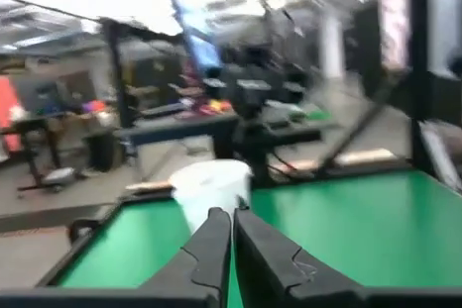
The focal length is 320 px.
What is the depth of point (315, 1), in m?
3.953
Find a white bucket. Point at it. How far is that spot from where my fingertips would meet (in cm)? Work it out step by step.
Where the fingertips would meet: at (231, 221), depth ≈ 11.0 cm
White bucket: at (197, 188), depth ≈ 53.9 cm
Ahead = object depth − fingertip depth = 53.9 − 11.0 = 42.9 cm
Right of the fingertips ≈ -1.7 cm
Down from the fingertips ≈ 2.0 cm
Distance = √(ahead² + right² + down²) = √(42.9² + (-1.7)² + 2.0²) = 43.0 cm
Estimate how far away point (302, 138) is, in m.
1.069
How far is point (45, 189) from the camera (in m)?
4.299
